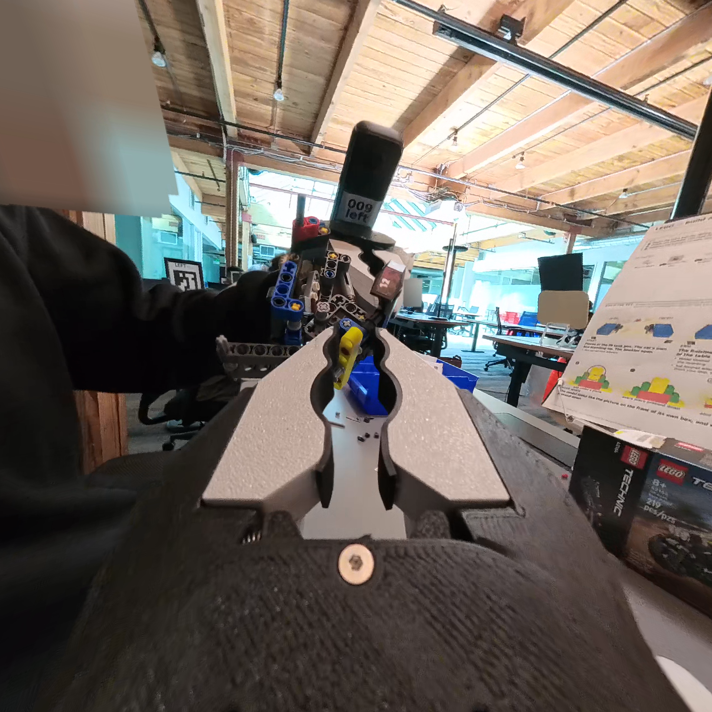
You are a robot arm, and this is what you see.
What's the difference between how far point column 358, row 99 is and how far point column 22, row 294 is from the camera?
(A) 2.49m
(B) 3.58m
B
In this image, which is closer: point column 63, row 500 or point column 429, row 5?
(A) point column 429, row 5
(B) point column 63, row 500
B
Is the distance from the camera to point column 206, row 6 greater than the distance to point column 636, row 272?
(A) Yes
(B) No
A
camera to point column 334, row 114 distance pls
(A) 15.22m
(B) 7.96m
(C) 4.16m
C
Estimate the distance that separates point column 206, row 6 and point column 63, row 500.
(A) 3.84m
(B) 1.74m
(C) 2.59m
A
